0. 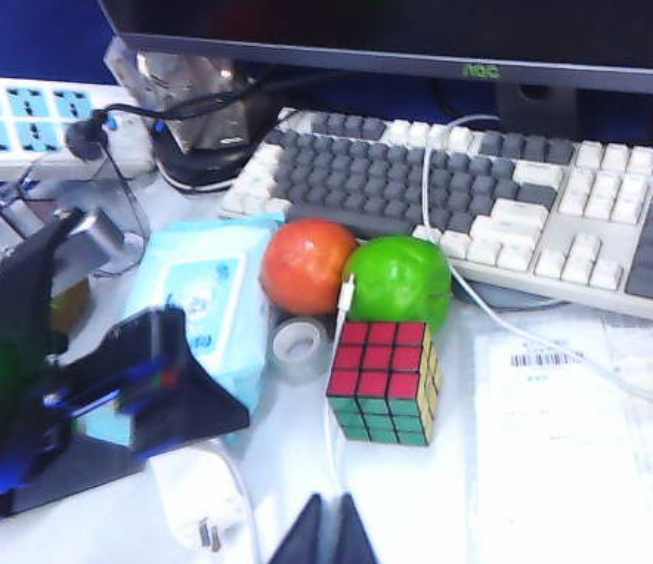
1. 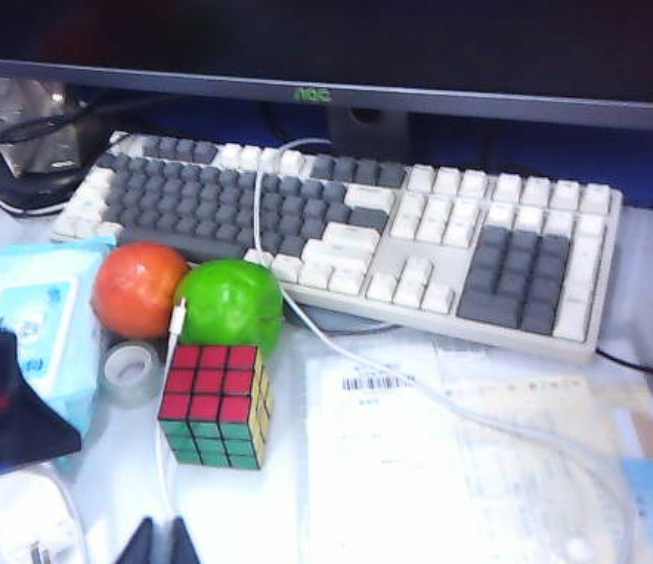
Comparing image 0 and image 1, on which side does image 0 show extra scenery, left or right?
left
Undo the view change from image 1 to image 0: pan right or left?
right
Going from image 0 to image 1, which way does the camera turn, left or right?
right
